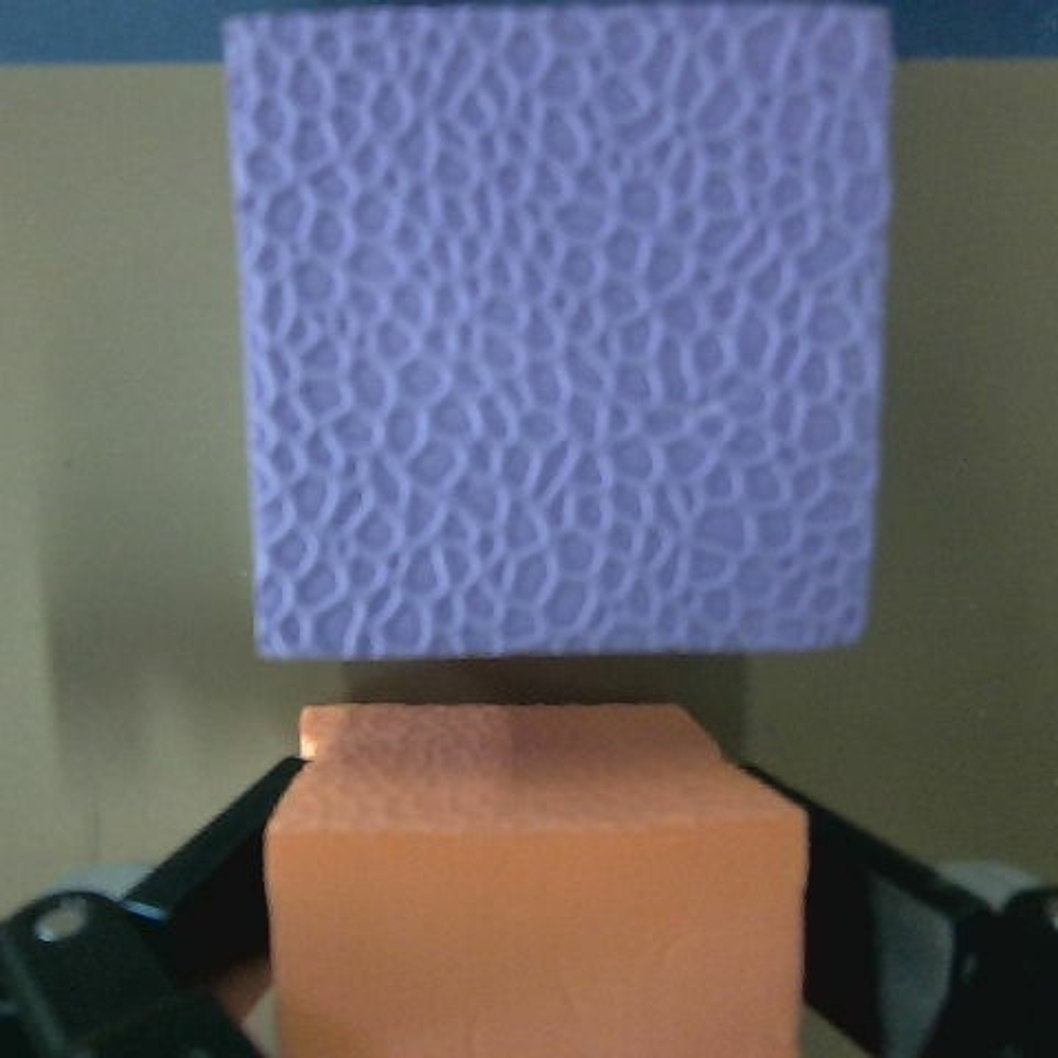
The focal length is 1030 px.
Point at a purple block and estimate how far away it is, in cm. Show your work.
Position in the image: (563, 247)
Opposite edges: (248, 335), (881, 323)
Span in pixels = √((881 − 248)² + (335 − 323)²) = 633 px
Physical span ≈ 5.8 cm
Distance from the camera = focal length × physical span / span in pixels = 1030 × 5.8 / 633 = 9.4 cm
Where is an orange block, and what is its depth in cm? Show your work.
Position in the image: (503, 880)
Opposite edges: (267, 881), (803, 881)
Span in pixels = 803 − 267 = 536 px
Physical span ≈ 5.8 cm
Distance from the camera = focal length × physical span / span in pixels = 1030 × 5.8 / 536 = 11.1 cm
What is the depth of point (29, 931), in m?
0.103
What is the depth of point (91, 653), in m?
0.161
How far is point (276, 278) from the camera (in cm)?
9.3
